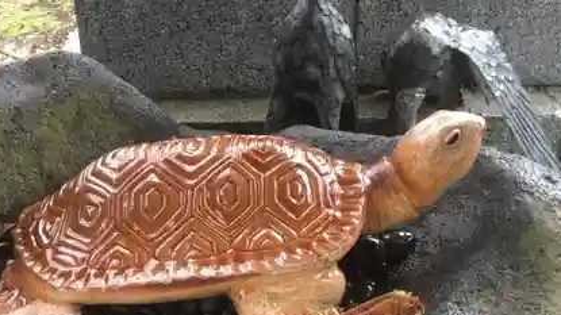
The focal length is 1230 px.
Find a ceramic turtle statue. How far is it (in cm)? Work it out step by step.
Position in the image: (229, 237)
Edges: (2, 273), (472, 164)
Size in the image = sqrt((472 - 2)**2 + (273 - 164)**2) = 482 px
Actual size ~ 56.0 cm
Depth = focal length * actual size / size in the image = 1230 * 56.0 / 482 = 142.9 cm
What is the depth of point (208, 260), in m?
1.403
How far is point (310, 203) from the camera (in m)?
1.419
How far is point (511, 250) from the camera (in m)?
1.411
